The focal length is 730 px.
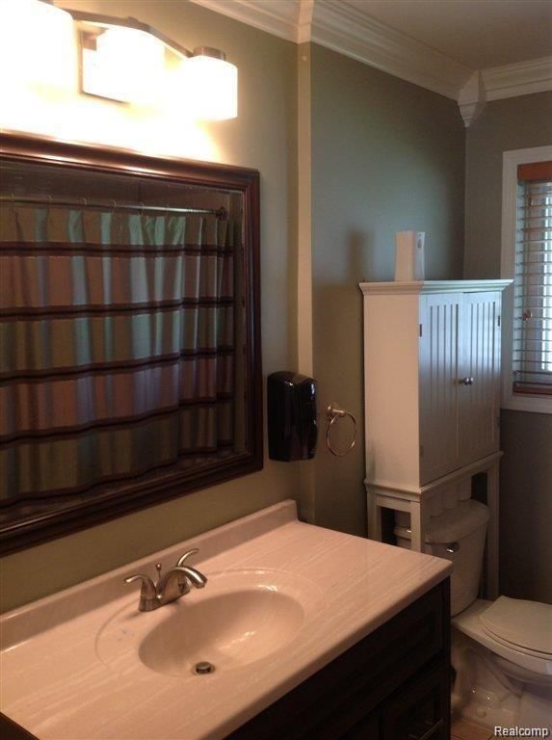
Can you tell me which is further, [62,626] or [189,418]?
[189,418]

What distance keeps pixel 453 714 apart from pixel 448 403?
1.06 meters

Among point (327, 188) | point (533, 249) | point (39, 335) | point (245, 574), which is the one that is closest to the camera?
point (39, 335)

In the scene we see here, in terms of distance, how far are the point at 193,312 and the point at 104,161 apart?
43 cm

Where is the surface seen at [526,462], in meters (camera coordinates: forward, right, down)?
(2.78, 0.96, 0.36)

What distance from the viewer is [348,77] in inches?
85.9

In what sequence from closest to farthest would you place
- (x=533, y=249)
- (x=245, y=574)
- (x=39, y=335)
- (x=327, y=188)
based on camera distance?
(x=39, y=335)
(x=245, y=574)
(x=327, y=188)
(x=533, y=249)

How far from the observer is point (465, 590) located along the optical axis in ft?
8.22

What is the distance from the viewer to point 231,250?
1.89 meters

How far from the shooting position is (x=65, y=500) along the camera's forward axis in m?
1.53

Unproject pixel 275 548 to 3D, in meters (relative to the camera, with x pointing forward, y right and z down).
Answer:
(1.91, 0.00, 0.47)

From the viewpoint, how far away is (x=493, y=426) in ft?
8.71

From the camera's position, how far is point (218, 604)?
1.67 meters

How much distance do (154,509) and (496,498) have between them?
4.92 ft

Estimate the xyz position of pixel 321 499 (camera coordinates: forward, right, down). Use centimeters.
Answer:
(218, 14, 39)

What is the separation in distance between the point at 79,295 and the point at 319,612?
33.2 inches

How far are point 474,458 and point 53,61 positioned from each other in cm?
185

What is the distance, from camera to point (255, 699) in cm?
124

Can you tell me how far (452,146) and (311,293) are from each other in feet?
3.49

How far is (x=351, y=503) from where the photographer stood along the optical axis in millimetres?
2297

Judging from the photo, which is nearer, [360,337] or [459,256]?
[360,337]

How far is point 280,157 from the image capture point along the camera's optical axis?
2018mm

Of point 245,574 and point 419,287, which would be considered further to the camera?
point 419,287
